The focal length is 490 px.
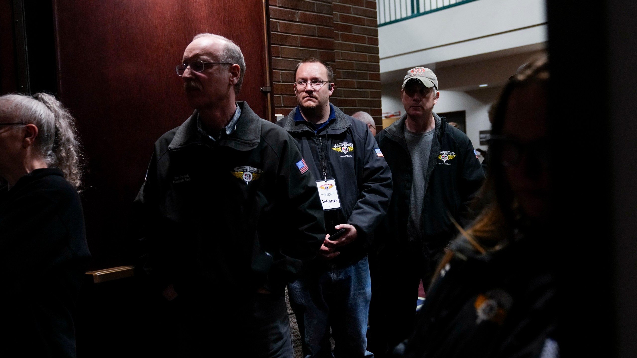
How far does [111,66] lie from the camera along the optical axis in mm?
2920

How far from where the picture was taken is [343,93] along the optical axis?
4.66 meters

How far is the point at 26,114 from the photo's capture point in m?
2.07

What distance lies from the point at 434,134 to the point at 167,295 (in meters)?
2.02

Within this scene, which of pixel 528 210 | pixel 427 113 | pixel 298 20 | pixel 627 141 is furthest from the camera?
pixel 298 20

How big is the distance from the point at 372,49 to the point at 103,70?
291 centimetres

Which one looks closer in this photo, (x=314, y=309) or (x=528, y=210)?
(x=528, y=210)

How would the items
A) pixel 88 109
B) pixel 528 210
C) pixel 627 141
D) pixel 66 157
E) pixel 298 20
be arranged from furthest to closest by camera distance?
pixel 298 20 → pixel 88 109 → pixel 66 157 → pixel 528 210 → pixel 627 141

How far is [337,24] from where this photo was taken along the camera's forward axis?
15.6ft

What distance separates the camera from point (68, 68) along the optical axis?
9.04 feet

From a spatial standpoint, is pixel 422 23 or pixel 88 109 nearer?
pixel 88 109

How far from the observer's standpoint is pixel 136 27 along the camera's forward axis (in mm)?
3041

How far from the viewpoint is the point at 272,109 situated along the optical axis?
12.4 ft

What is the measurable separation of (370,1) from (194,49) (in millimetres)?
3193

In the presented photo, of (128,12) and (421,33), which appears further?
(421,33)

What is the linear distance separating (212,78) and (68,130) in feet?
2.30

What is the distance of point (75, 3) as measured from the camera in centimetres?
279

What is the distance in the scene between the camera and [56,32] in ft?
8.91

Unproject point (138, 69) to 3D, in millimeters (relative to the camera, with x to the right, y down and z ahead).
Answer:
(-1121, -681, 3033)

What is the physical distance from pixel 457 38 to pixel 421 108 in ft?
27.1

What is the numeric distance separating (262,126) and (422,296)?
3.61 metres

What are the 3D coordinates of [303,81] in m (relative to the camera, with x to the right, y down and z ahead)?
(-0.10, -0.63, 3.16)

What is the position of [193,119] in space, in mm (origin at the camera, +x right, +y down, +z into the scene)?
(-620, -296, 2426)
